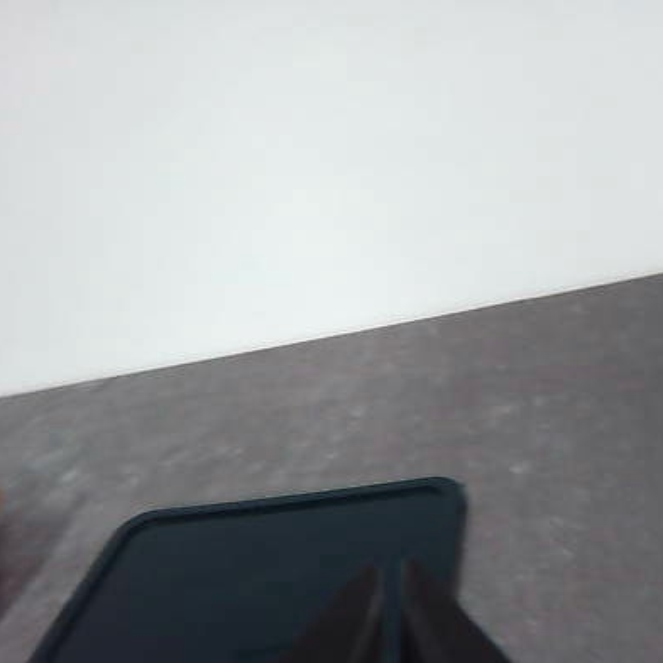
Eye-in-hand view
Do we move right or left to line up with the black tray at (x=257, y=586)? left
Compute the distance along the gripper's forward axis from the finger tips to the black tray at (x=257, y=586). I need it in millimetres. Just the number. 303
